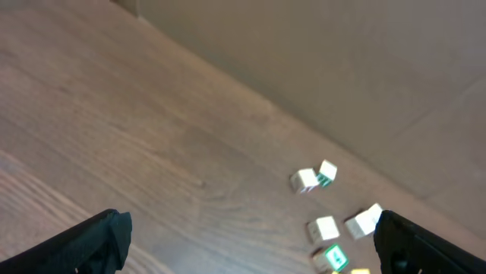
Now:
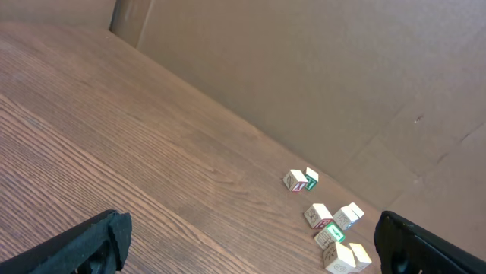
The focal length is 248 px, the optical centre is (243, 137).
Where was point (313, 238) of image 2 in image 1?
[311, 258]
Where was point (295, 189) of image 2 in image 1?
[302, 192]
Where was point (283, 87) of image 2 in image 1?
[302, 54]
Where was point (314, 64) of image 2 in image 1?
[342, 23]
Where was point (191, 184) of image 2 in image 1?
[172, 210]
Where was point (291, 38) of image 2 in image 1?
out of view
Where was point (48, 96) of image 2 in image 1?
[21, 122]
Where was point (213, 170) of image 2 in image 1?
[202, 183]
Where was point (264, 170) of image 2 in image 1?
[269, 169]
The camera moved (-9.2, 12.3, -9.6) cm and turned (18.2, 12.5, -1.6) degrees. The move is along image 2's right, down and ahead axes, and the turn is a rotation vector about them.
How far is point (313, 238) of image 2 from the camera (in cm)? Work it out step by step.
Match in image 1: (311, 258)
Lens distortion: small
Corrected for the turn = (311, 258) rotated by (-18.2, -12.5, 1.6) degrees = (259, 372)
Parallax in y = 372 - 238 = 134 px
Pixels from centre = 372 - 137 = 235 px
Depth = (focal length * move down - pixels from centre * move ahead) / parallax = (248 * 12.3 - 235 * (-9.6)) / 134 = (3050.4 - (-2256)) / 134 = 5306.4 / 134 = 39.6 cm
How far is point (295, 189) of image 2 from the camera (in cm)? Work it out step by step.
Match in image 1: (302, 192)
Lens distortion: small
Corrected for the turn = (302, 192) rotated by (-18.2, -12.5, 1.6) degrees = (248, 282)
Parallax in y = 282 - 189 = 93 px
Pixels from centre = 282 - 137 = 145 px
Depth = (focal length * move down - pixels from centre * move ahead) / parallax = (248 * 12.3 - 145 * (-9.6)) / 93 = (3050.4 - (-1392)) / 93 = 4442.4 / 93 = 47.8 cm
